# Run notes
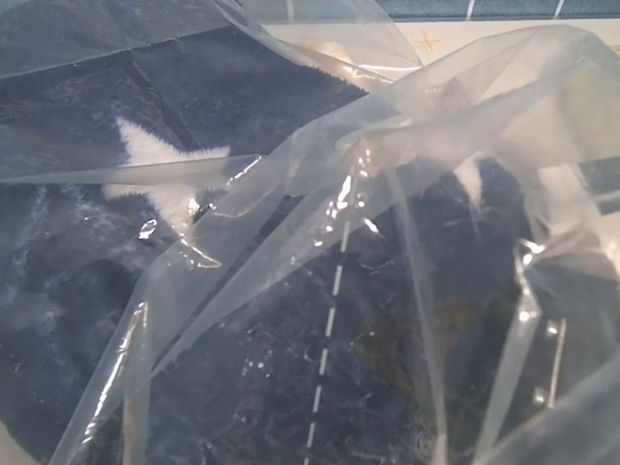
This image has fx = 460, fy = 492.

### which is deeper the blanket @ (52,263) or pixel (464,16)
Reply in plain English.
Of the blanket @ (52,263) and pixel (464,16), the more distant from the viewpoint is pixel (464,16).

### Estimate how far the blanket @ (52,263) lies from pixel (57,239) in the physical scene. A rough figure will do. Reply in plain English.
The distance separating pixel (57,239) and the blanket @ (52,263) is roughly 0.01 meters.

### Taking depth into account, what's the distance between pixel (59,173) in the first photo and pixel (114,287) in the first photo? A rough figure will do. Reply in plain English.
A straight line from pixel (59,173) in the first photo to pixel (114,287) in the first photo would be 0.06 meters long.

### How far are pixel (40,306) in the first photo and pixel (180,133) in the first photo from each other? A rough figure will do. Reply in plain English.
Between pixel (40,306) in the first photo and pixel (180,133) in the first photo, the distance is 0.09 meters.

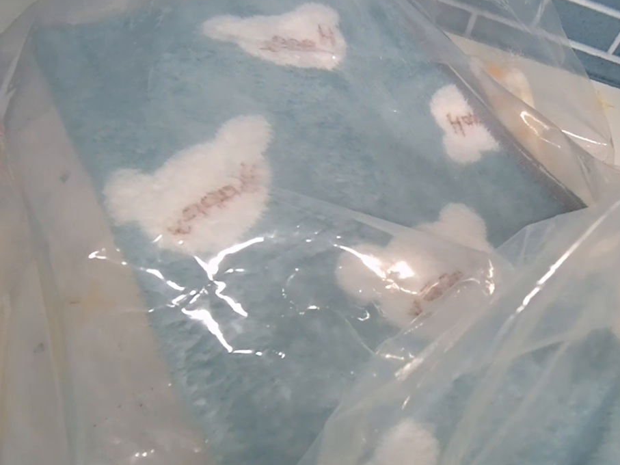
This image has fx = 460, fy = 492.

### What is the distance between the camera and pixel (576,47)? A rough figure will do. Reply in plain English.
The camera is separated from pixel (576,47) by 0.43 meters.

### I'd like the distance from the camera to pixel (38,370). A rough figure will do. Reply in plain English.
From where the picture was taken, pixel (38,370) is about 0.25 meters away.

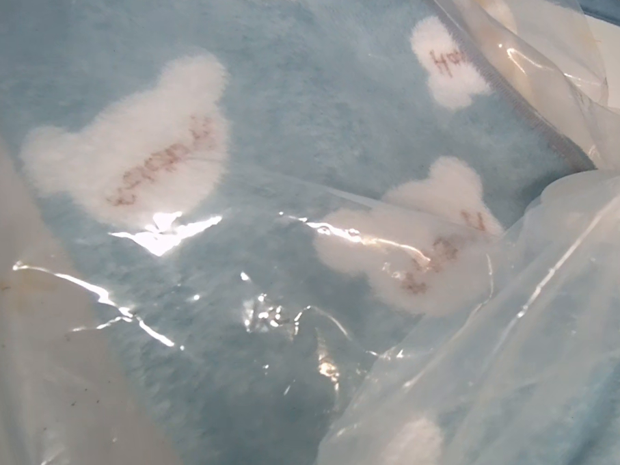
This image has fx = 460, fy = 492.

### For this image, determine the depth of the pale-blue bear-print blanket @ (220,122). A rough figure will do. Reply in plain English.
Looking through the camera, the pale-blue bear-print blanket @ (220,122) is about 0.16 meters away.

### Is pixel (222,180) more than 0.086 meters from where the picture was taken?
Yes.

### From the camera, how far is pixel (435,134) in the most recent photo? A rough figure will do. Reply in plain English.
The estimated depth of pixel (435,134) in the most recent photo from the camera is 0.17 meters.

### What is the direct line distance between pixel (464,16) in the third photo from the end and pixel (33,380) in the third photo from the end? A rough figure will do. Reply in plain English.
The estimated distance from pixel (33,380) in the third photo from the end to pixel (464,16) in the third photo from the end is 0.53 meters.

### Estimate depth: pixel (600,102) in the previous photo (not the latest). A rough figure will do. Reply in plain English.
Pixel (600,102) in the previous photo (not the latest) sits 0.40 meters from the camera.

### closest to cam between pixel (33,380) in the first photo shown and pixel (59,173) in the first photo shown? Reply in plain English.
Checking pixel (33,380) in the first photo shown against pixel (59,173) in the first photo shown, the one with less depth is pixel (33,380) in the first photo shown.

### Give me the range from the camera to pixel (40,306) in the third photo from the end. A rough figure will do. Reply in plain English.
Seen from the camera, pixel (40,306) in the third photo from the end lies at a depth of 0.21 meters.

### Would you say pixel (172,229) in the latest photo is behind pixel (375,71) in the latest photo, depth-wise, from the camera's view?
No.

